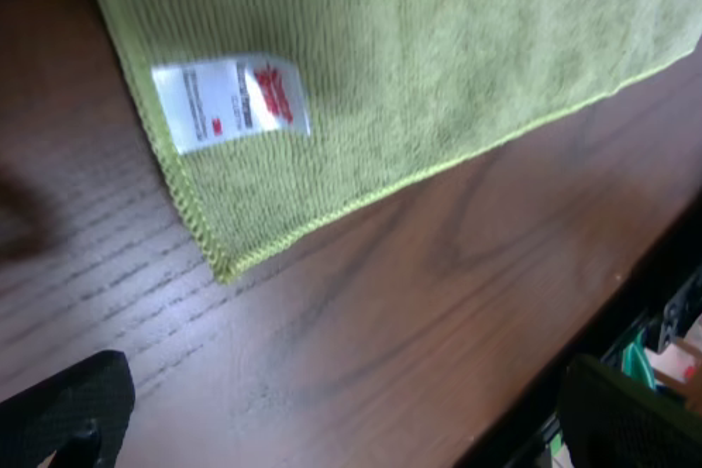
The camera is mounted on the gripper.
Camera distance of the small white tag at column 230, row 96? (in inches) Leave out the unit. 4.9
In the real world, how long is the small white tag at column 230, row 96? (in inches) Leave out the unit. 1.5
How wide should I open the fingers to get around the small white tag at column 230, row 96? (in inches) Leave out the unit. 0.8
